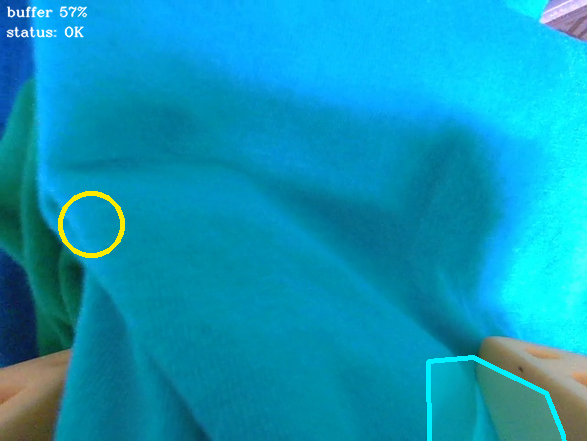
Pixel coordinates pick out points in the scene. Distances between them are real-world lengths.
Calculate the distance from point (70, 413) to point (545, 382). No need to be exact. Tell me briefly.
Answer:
4 inches
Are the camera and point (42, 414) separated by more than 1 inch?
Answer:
yep
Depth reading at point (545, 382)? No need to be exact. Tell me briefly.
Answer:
About 3 inches.
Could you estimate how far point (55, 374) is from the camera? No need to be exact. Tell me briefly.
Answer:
Roughly 3 inches from the viewpoint.
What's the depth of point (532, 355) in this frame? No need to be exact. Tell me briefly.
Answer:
Approximately 3 inches.
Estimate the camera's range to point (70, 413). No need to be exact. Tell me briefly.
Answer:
It's 3 inches away.
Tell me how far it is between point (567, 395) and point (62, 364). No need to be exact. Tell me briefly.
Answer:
Best guess: 4 inches.
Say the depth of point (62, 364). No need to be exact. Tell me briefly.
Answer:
3 inches from the camera.
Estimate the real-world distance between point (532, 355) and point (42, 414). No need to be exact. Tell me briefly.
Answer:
Somewhere around 4 inches.
